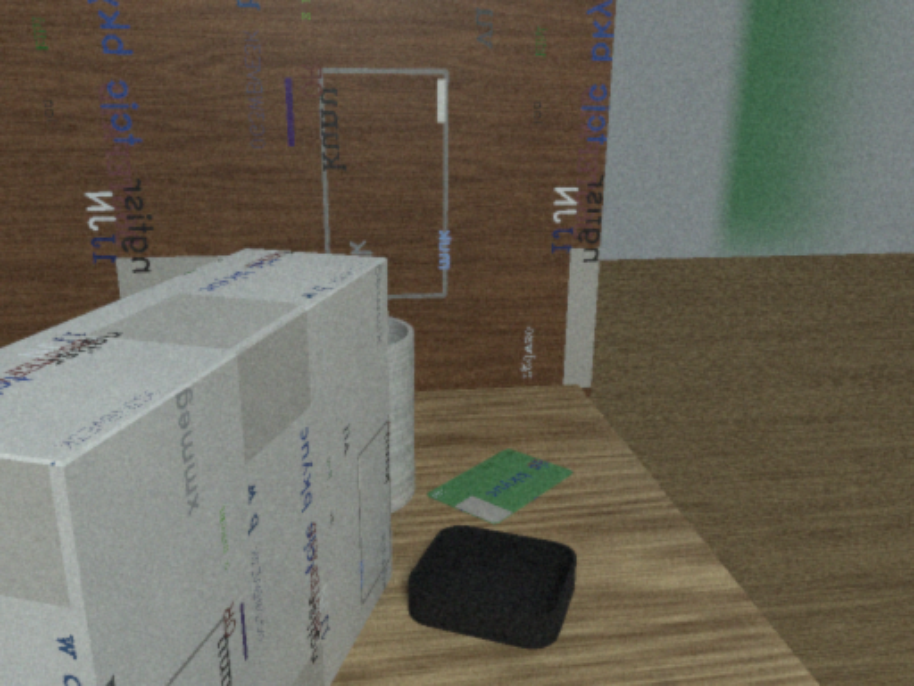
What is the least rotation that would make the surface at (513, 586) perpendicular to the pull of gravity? Approx. 0 degrees
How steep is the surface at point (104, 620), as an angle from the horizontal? Approx. 90 degrees
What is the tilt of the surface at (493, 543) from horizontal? Approx. 90 degrees
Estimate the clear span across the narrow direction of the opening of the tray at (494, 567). Approx. 0.06m
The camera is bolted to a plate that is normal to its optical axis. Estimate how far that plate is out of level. Approx. 72 degrees
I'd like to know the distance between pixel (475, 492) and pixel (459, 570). Approx. 0.09m
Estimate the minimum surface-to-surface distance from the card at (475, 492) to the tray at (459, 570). Approx. 0.03m
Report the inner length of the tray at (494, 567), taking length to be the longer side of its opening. Approx. 0.07m
